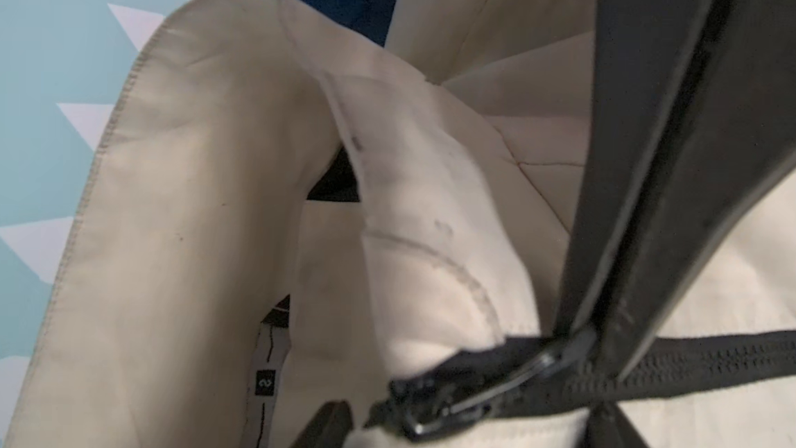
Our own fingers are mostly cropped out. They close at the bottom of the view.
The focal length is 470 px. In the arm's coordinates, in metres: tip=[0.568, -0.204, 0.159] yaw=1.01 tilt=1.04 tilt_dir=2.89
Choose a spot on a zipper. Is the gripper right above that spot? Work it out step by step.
Zipper: at (534, 377)
Spot straight below the gripper: (469, 428)
Error right in the image ≈ 0.020 m
Error up in the image ≈ 0.006 m
Image right, in the arm's axes = (cos(yaw), sin(yaw)) = (cos(1.01), sin(1.01)) = (0.532, 0.847)
Image up, in the arm's axes = (-sin(yaw), cos(yaw)) = (-0.847, 0.532)
Move = error right × image right + error up × image up = 0.020 × (0.532, 0.847) + 0.006 × (-0.847, 0.532) = (0.006, 0.020) m
Goal = tip + move = (0.568, -0.204) + (0.006, 0.020) = (0.574, -0.184) m
Distance to move = √(0.006² + 0.020²) = 0.021 m
Lined up (within 0.02 m)? 0.021 ≥ 0.02, so no
